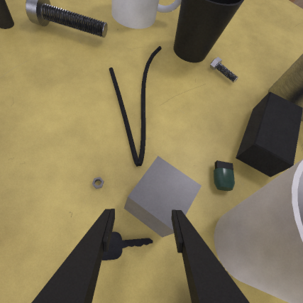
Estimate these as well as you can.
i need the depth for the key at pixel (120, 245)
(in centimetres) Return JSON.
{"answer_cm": 17.7}
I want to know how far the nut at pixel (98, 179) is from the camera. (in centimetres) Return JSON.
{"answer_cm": 19.8}
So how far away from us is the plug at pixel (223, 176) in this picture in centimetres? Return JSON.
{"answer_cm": 21.3}
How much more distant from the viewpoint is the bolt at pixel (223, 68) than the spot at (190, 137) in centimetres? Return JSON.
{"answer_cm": 5.2}
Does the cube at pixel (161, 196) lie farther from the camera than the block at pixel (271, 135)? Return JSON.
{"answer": false}
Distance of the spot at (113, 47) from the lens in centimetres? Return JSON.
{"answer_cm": 29.1}
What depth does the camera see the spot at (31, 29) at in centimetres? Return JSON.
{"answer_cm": 27.7}
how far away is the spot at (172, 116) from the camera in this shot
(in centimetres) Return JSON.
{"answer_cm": 25.4}
